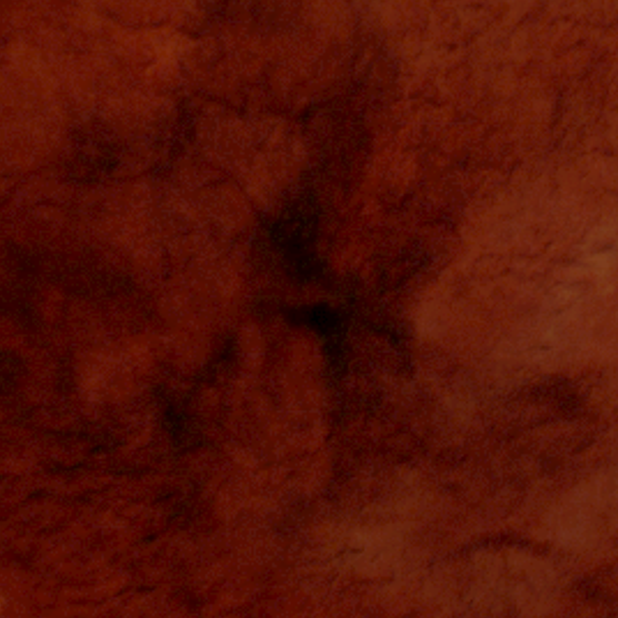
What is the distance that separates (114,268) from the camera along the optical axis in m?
2.50

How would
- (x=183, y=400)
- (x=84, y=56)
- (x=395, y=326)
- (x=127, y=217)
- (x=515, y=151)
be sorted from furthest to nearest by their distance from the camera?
(x=395, y=326) > (x=515, y=151) > (x=183, y=400) > (x=127, y=217) > (x=84, y=56)

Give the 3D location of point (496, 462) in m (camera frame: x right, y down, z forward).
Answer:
(0.92, 0.75, 3.46)

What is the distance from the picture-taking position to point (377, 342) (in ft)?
10.0

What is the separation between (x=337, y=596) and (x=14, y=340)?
158 centimetres

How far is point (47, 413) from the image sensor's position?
2.54 metres

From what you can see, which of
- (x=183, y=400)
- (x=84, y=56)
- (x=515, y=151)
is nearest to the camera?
(x=84, y=56)

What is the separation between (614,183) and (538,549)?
1.95 meters

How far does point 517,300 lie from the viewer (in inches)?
126

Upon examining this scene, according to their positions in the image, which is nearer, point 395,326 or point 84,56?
point 84,56

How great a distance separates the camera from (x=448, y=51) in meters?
2.64

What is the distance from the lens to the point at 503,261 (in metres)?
3.10

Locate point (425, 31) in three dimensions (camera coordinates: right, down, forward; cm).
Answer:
(41, -92, 258)

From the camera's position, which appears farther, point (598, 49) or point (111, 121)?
point (598, 49)

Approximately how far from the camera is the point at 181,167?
8.33 feet

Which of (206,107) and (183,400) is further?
(183,400)

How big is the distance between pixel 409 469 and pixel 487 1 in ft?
6.09

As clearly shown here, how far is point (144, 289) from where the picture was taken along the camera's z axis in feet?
8.33

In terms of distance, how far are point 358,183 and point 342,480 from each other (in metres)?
1.18

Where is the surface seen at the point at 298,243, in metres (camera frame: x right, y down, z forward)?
(-0.01, -0.23, 2.81)

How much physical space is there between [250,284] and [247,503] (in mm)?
822

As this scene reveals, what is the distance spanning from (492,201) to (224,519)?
1.62 meters

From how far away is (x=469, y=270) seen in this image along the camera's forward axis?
10.1 ft
